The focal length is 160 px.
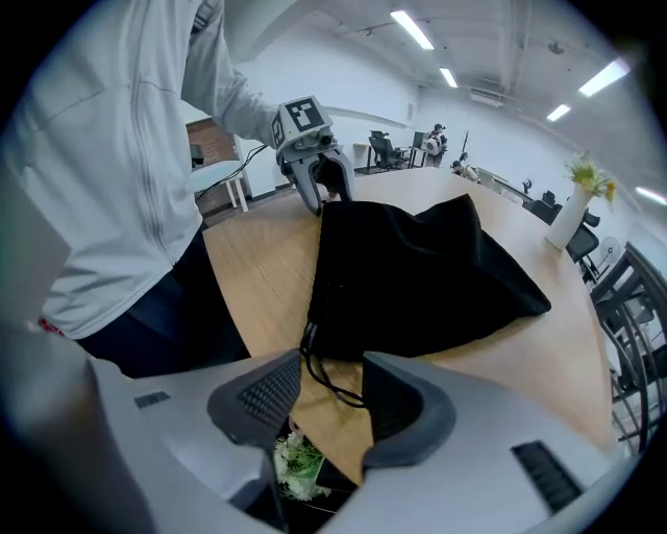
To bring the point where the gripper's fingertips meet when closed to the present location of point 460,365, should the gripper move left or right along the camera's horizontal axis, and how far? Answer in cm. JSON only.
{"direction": "right", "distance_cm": 10.6}

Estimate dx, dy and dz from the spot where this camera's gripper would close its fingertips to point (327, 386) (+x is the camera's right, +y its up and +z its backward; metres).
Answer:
(0.003, -0.024, 0.013)

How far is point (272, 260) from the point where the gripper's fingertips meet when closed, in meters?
0.121

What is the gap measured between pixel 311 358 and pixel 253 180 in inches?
112.37

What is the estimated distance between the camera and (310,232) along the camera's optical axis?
22.3cm

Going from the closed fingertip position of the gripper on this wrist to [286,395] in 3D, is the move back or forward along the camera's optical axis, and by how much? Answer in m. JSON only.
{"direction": "back", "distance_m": 0.024}

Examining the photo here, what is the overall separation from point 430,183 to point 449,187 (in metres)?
0.078

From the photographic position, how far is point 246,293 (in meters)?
0.147

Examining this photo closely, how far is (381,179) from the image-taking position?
0.433m

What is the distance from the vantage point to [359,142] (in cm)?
310.5

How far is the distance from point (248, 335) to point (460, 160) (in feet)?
19.974

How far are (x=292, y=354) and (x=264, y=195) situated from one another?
290.8 centimetres

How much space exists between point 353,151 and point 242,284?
420.9 centimetres

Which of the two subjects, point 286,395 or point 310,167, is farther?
point 310,167

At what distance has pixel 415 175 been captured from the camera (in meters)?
0.529

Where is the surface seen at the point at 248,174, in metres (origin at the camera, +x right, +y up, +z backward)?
(-1.327, 1.533, -2.052)

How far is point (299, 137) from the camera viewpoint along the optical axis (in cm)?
19.4

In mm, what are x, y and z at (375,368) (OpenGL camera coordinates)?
(25, -56, -83)

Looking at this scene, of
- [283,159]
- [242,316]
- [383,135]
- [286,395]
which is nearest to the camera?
[286,395]

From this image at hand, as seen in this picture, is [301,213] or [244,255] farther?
[301,213]

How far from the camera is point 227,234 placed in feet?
0.745

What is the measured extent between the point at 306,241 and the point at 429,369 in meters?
0.188

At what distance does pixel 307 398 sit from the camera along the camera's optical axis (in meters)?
0.087

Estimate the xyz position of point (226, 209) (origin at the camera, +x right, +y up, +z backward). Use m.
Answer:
(-1.760, 1.049, -2.200)

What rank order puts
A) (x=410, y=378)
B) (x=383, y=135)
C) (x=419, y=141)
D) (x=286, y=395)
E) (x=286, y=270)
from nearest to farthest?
(x=410, y=378) < (x=286, y=395) < (x=286, y=270) < (x=383, y=135) < (x=419, y=141)

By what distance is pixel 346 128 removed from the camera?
2.696 metres

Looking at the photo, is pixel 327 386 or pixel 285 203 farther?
pixel 285 203
